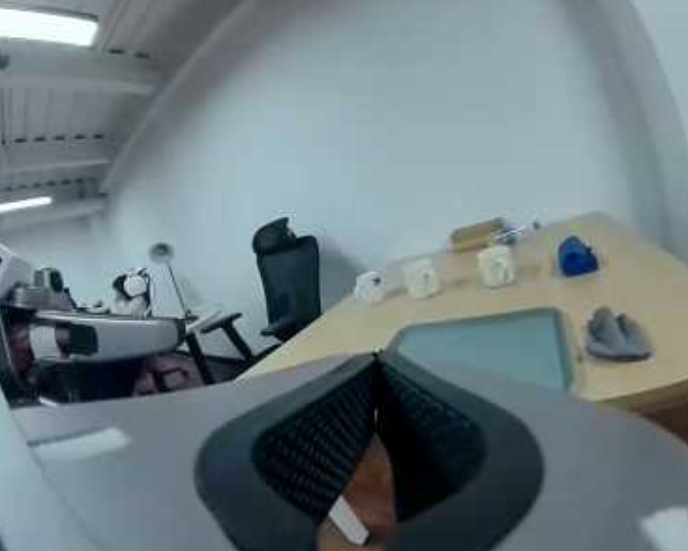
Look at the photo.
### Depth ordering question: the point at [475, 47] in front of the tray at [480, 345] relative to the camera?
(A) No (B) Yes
(A)

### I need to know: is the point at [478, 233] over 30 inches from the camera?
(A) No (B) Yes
(B)

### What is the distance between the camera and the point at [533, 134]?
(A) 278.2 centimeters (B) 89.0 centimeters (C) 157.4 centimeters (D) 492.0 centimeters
(B)

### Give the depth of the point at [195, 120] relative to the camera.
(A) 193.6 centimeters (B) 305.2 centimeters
(A)

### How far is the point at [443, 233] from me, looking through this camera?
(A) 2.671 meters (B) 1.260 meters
(B)

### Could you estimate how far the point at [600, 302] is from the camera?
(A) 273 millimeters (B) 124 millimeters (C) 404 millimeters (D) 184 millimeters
(C)

